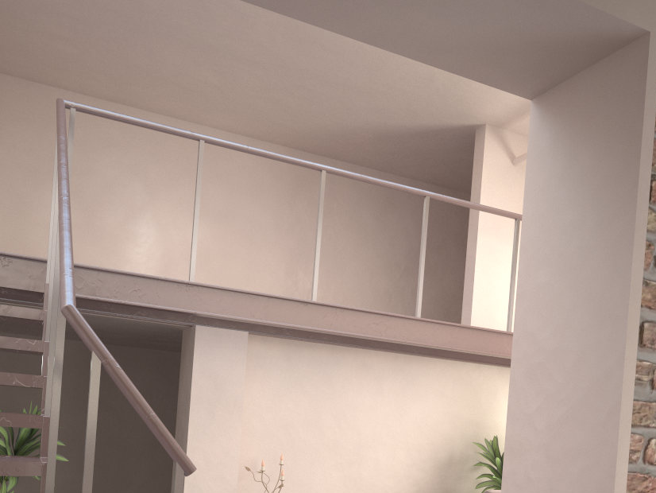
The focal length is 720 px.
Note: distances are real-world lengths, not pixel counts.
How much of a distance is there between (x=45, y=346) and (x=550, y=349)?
283 cm

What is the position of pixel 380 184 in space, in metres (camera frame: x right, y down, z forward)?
(0.39, -0.44, 5.61)

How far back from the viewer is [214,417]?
5.30 m

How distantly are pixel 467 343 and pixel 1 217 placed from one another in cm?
432

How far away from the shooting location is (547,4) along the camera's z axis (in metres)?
1.58

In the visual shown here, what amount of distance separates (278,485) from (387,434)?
107cm

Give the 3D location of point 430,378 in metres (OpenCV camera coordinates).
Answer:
(0.91, 1.14, 6.29)

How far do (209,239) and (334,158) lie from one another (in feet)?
5.59

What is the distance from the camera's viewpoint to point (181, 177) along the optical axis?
25.1ft

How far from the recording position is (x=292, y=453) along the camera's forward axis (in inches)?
223

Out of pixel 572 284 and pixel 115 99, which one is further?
pixel 115 99

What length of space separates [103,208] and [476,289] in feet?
11.8

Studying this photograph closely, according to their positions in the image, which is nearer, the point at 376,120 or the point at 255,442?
the point at 255,442

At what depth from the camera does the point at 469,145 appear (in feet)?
25.0

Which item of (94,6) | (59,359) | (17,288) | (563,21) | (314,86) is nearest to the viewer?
(563,21)

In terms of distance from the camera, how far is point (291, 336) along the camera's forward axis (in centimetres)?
584

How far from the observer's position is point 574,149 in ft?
5.79

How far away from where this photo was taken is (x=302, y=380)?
582 centimetres

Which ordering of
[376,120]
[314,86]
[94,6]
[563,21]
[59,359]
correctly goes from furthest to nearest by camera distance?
1. [376,120]
2. [314,86]
3. [94,6]
4. [59,359]
5. [563,21]

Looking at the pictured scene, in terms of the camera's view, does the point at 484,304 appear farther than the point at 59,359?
Yes

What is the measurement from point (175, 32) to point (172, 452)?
4.34 metres

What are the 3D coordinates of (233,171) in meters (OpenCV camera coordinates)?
(-0.96, -0.73, 7.89)

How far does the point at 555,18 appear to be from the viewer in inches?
63.7
